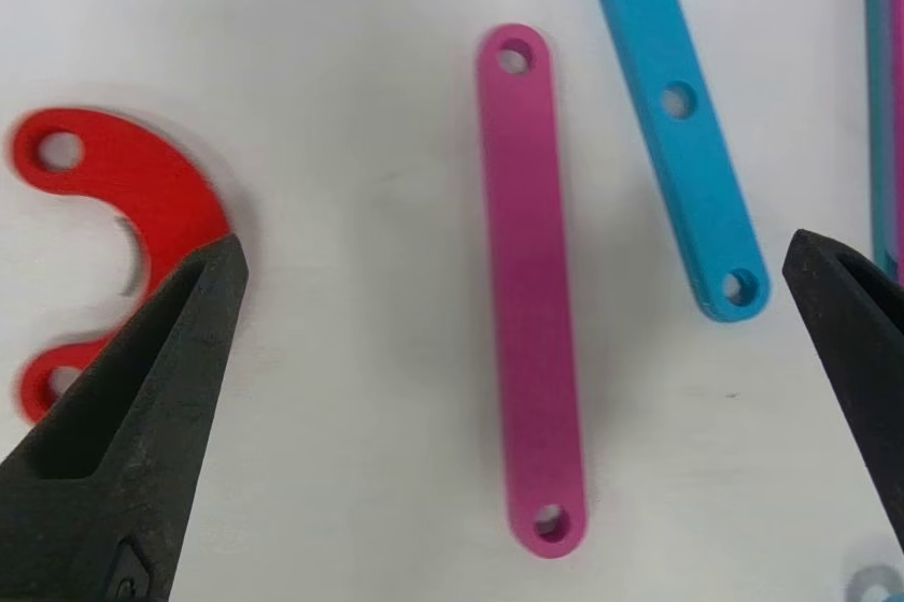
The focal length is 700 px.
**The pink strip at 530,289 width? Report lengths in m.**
0.019 meters

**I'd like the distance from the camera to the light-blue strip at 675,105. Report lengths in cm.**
18.1 centimeters

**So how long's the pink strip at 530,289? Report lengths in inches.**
5.1 inches

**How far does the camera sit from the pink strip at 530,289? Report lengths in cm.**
16.6 centimeters

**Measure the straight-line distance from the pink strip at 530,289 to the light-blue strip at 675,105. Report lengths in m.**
0.064 meters

